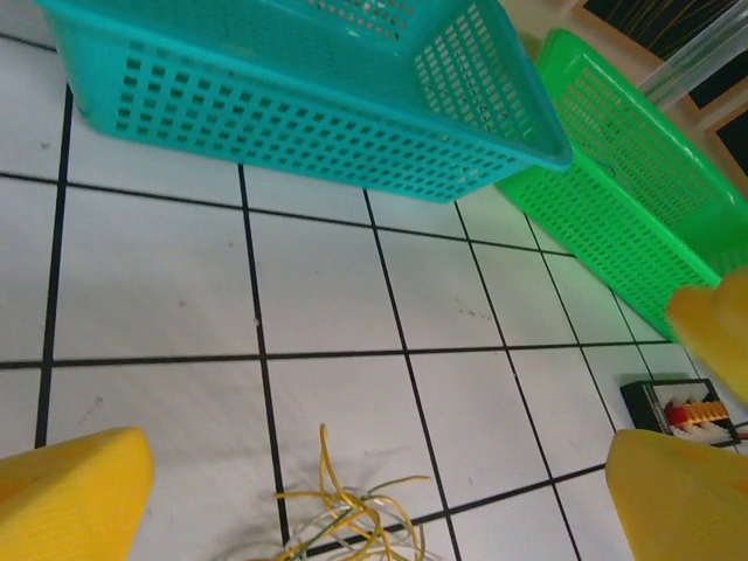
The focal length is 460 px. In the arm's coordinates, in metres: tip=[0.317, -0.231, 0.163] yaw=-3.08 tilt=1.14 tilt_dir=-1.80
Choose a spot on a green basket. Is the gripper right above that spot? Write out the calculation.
Green basket: pixel (643, 207)
Going straight down, the gripper lands at: (192, 528)
Offset right in the image ≈ 0.292 m
Offset up in the image ≈ 0.249 m
Image right, in the arm's axes = (cos(yaw), sin(yaw)) = (cos(-3.08), sin(-3.08)) = (-0.998, -0.062)
Image up, in the arm's axes = (-sin(yaw), cos(yaw)) = (0.062, -0.998)
Move = offset right × image right + offset up × image up = 0.292 × (-0.998, -0.062) + 0.249 × (0.062, -0.998) = (-0.276, -0.267) m
New position = tip + move = (0.317, -0.231) + (-0.276, -0.267) = (0.041, -0.498) m
Distance to move = √((-0.276)² + (-0.267)²) = 0.384 m
Lined up (within 0.02 m)? 0.384 ≥ 0.02, so no
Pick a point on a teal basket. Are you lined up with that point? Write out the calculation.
Teal basket: pixel (231, 76)
Going straight down, the gripper lands at: (192, 528)
Offset right in the image ≈ -0.044 m (measured parallel to the ground, though from here the point appears right of the landing spot)
Offset up in the image ≈ 0.183 m
Image right, in the arm's axes = (cos(yaw), sin(yaw)) = (cos(-3.08), sin(-3.08)) = (-0.998, -0.062)
Image up, in the arm's axes = (-sin(yaw), cos(yaw)) = (0.062, -0.998)
Move = offset right × image right + offset up × image up = -0.044 × (-0.998, -0.062) + 0.183 × (0.062, -0.998) = (0.055, -0.180) m
New position = tip + move = (0.317, -0.231) + (0.055, -0.180) = (0.372, -0.411) m
Distance to move = √(0.055² + (-0.180)²) = 0.188 m
Lined up (within 0.02 m)? 0.188 ≥ 0.02, so no
